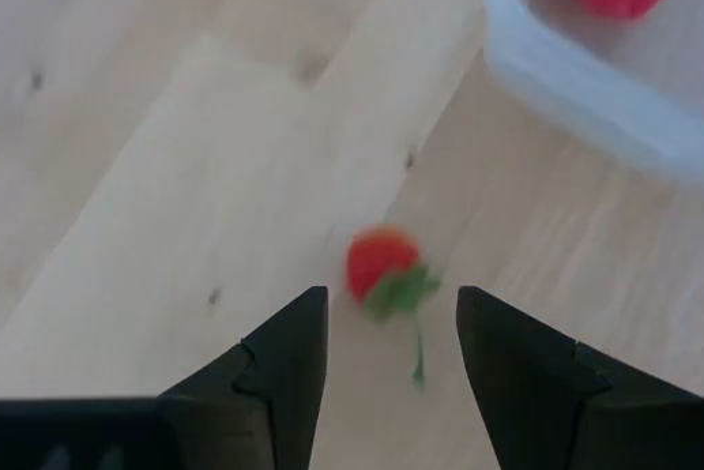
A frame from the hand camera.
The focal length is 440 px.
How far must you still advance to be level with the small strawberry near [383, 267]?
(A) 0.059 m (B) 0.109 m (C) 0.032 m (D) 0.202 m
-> (C)
